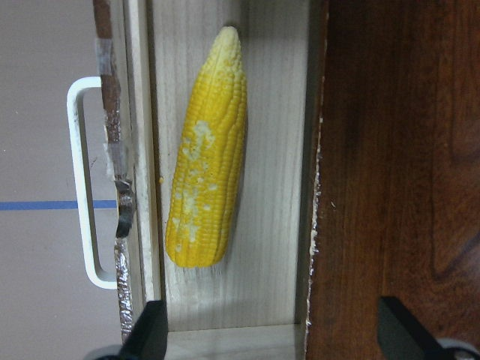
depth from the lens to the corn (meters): 0.251
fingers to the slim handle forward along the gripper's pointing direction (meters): 0.117
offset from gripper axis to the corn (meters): 0.036 left and 0.068 up
